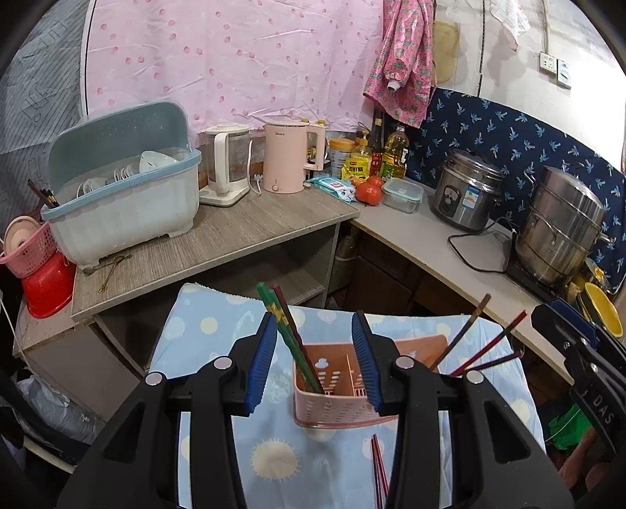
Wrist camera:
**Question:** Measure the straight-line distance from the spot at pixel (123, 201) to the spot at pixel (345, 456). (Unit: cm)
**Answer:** 58.0 cm

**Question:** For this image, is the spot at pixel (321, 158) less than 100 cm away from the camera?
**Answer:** yep

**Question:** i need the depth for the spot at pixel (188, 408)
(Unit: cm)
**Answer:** 6.4 cm

